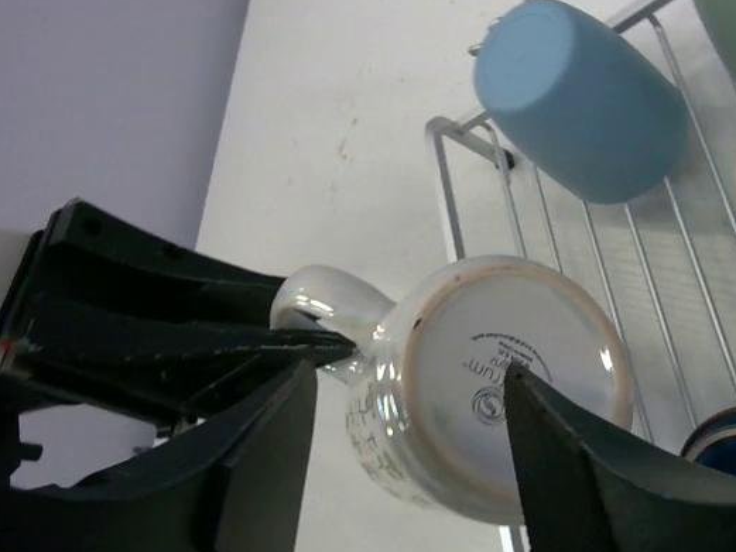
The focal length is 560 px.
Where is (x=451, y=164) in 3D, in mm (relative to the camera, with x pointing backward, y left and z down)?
(-468, -71, -94)

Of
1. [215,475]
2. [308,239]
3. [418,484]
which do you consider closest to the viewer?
[215,475]

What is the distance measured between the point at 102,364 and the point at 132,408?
4.1cm

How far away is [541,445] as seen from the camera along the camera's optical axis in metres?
0.100

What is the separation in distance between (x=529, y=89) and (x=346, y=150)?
0.365 m

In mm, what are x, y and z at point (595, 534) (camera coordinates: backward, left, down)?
(-69, -30, 34)

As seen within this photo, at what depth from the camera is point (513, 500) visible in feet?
0.530

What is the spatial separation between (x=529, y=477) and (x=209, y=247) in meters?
0.719

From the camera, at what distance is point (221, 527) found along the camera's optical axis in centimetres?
7.8

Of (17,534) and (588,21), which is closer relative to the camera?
(17,534)

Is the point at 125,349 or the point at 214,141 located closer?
the point at 125,349

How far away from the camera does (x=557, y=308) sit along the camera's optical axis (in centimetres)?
18.1

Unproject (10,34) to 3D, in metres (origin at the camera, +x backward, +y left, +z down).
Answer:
(-0.681, 0.412, -0.279)

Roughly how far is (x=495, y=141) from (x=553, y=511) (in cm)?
32.6

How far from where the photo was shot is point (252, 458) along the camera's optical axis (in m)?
0.093

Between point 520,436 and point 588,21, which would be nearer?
point 520,436

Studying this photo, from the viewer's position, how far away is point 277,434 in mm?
109

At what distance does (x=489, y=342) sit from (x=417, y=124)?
367 millimetres

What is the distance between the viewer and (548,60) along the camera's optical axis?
22.7 cm

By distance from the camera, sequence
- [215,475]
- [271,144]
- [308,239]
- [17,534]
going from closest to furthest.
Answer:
1. [17,534]
2. [215,475]
3. [308,239]
4. [271,144]

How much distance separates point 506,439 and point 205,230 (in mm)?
692

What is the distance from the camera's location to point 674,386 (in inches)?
12.07

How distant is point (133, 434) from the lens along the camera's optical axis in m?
0.846
